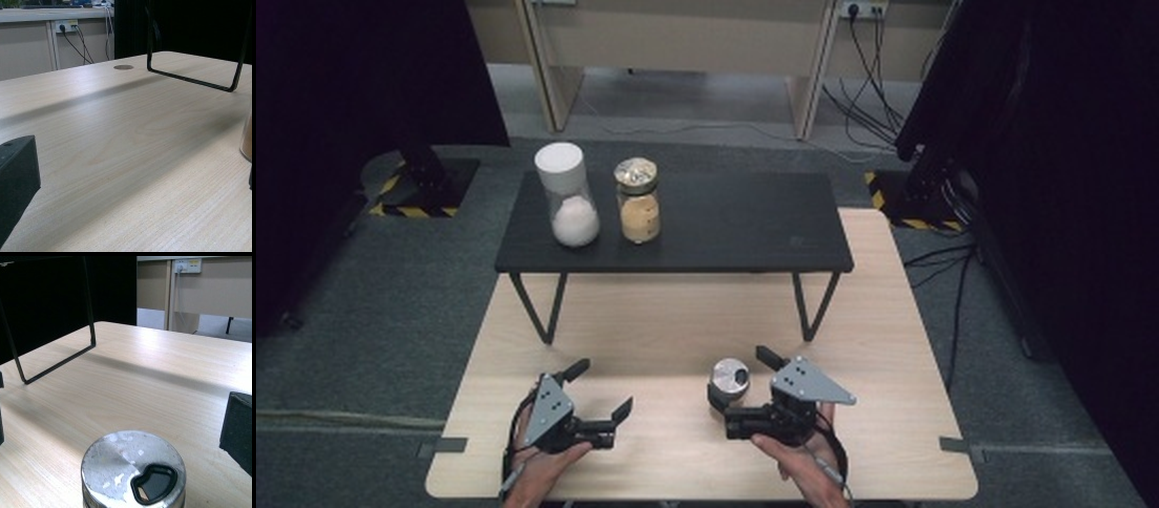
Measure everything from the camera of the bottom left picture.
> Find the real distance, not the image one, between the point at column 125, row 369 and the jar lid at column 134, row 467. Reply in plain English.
Close to 32.1 cm.
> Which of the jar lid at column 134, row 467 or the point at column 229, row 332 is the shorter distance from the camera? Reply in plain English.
The jar lid at column 134, row 467 is closer to the camera.
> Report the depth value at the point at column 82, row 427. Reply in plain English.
About 30.2 cm.
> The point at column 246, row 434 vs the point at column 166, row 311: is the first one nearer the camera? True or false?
true
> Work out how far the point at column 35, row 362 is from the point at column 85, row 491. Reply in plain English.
About 41.9 cm.
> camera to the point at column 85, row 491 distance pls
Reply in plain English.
It's roughly 11.2 cm from the lens.
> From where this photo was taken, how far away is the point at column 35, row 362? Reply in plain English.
I'd say 47.8 cm.
